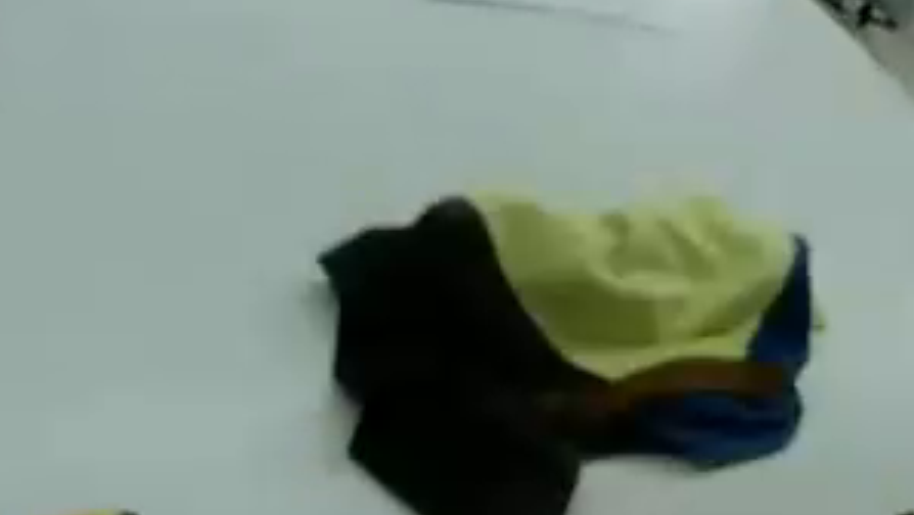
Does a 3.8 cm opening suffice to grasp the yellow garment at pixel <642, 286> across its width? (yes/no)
no
